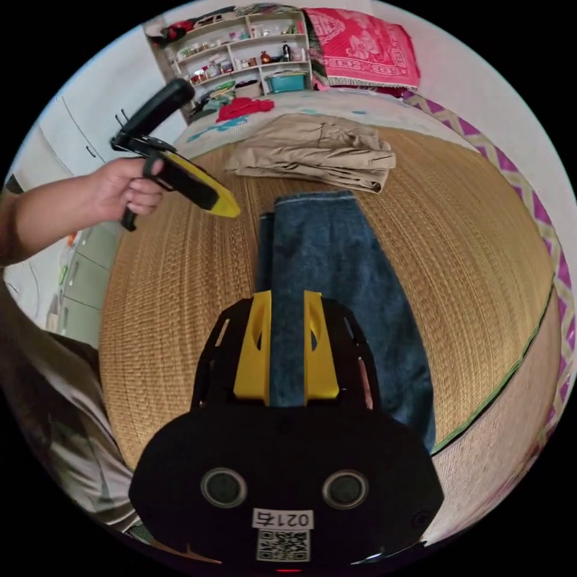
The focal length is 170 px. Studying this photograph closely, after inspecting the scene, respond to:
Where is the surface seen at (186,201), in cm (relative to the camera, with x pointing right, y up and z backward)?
(-27.8, 24.7, -35.5)

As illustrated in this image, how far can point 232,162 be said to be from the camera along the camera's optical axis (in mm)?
335

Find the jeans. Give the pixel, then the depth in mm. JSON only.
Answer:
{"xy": [336, 270], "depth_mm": 241}

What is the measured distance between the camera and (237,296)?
0.830 feet

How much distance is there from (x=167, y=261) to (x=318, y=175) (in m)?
0.368

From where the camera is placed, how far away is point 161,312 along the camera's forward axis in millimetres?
256

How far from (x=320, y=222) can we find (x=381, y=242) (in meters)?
0.112

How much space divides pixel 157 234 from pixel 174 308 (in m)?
0.227

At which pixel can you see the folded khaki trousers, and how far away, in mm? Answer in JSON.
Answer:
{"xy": [318, 150], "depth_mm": 291}

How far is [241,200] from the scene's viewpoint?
1.072 feet

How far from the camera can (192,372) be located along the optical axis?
217 mm

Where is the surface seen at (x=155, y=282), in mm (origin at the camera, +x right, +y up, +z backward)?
(-274, 27, -278)

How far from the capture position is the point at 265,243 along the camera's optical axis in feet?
0.910

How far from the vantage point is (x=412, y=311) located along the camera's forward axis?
0.711ft

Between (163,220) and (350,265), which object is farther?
(163,220)

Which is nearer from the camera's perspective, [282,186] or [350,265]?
[350,265]

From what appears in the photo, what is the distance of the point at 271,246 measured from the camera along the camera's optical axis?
273 millimetres

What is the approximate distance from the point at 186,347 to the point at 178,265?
0.524 feet
